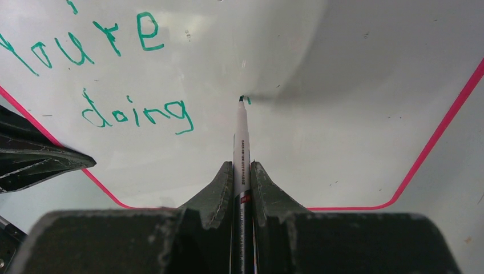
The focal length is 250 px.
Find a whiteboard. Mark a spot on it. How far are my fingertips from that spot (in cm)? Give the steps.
Where the fingertips would meet: at (243, 166), depth ≈ 14.9 cm
Whiteboard: at (128, 73), depth ≈ 17.5 cm
Forward = object depth - fingertip depth = 17.5 - 14.9 = 2.6 cm
Right of the fingertips ≈ -8.2 cm
Down from the fingertips ≈ -6.3 cm
Straight-line distance = √(forward² + right² + down²) = √(2.6² + (-8.2)² + (-6.3)²) = 10.7 cm
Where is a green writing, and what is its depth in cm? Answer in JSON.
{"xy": [145, 14], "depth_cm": 14.4}
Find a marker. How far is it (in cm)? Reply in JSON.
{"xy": [242, 240], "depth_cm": 9.6}
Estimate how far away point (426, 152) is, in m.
0.22
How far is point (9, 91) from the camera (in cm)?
19.4
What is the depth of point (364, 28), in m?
0.14
